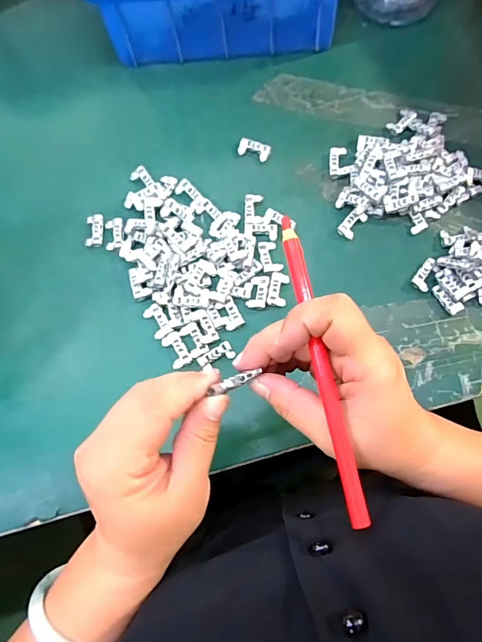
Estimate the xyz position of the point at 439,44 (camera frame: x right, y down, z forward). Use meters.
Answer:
(0.218, -0.296, 0.472)

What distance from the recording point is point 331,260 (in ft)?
1.25

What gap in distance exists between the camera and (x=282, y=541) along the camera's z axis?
202 millimetres

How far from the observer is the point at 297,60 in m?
0.47

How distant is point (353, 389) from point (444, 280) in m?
0.21

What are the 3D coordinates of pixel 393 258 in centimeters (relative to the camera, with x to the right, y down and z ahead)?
(14.1, -5.5, 37.3)

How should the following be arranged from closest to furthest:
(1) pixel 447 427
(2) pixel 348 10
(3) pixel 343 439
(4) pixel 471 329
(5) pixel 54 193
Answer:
(3) pixel 343 439 < (1) pixel 447 427 < (4) pixel 471 329 < (5) pixel 54 193 < (2) pixel 348 10

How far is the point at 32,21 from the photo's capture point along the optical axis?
0.52m

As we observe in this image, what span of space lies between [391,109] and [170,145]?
0.22m

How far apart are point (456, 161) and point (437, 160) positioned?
0.02 m

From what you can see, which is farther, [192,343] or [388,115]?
[388,115]

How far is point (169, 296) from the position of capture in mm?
370

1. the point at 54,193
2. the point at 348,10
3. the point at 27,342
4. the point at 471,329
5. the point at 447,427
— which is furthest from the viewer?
the point at 348,10

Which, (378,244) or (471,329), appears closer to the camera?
(471,329)

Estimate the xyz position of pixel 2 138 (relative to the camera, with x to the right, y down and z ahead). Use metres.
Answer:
(-0.225, -0.169, 0.453)

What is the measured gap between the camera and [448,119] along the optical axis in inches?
16.76

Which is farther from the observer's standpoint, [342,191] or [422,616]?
[342,191]

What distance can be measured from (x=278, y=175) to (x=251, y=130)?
0.06 metres

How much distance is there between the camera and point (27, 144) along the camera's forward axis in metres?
0.45

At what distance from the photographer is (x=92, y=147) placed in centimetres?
44.4

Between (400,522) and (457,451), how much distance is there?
62 millimetres

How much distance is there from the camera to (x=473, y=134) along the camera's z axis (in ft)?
1.36

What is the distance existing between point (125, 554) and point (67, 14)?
55.4cm
